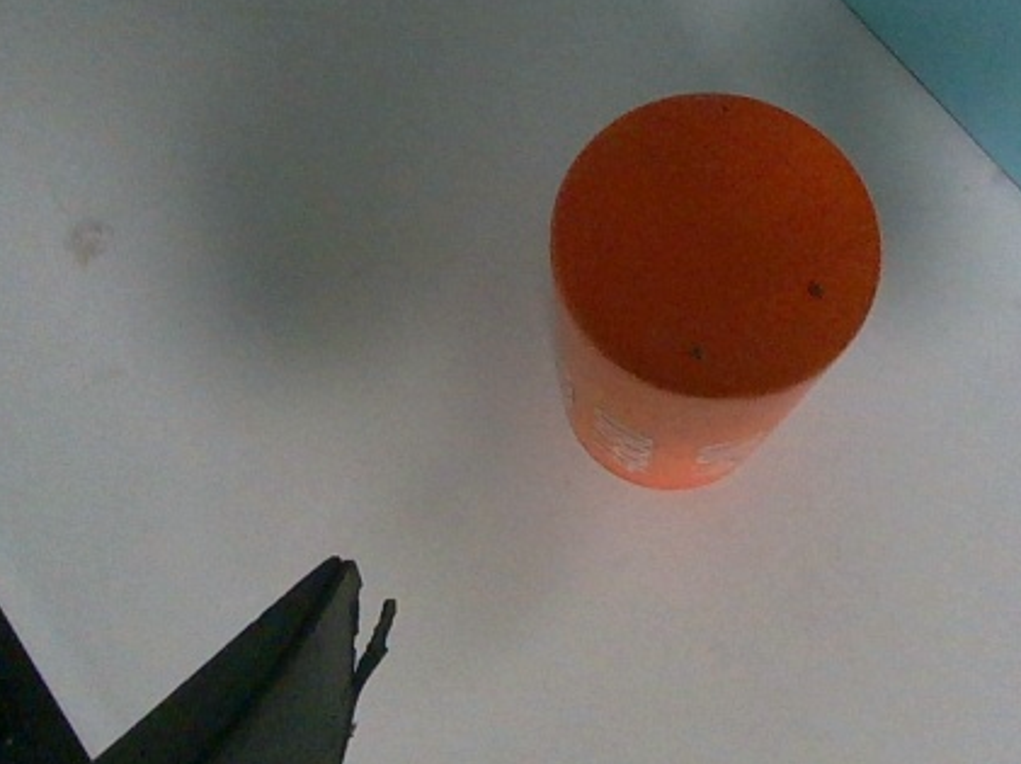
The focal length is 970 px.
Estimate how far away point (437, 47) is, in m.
0.224
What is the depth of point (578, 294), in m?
0.129
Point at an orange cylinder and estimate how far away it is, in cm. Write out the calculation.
Pixel: (716, 231)
Endpoints: (568, 170), (809, 385)
Size in pixels = √((809 − 568)² + (385 − 170)²) = 323 px
Physical size ≈ 4.4 cm
Distance from the camera = focal length × physical size / size in pixels = 970 × 4.4 / 323 = 13.2 cm
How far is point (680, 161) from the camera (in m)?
0.136
